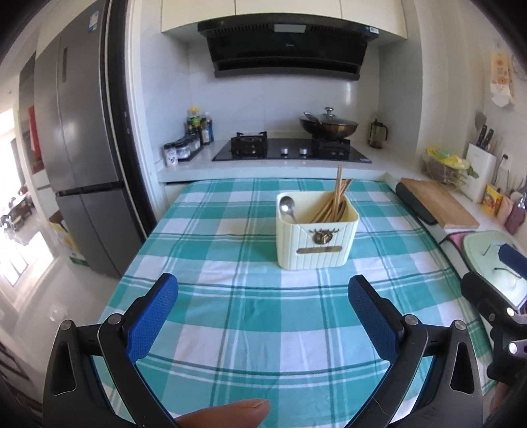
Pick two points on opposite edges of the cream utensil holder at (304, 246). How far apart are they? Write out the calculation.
Physical size ≈ 17.6 cm
Edges: (317, 191), (317, 268)
Size in the image = 268 − 191 = 77 px
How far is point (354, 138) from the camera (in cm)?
122.3
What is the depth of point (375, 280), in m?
0.383
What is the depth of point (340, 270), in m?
0.419
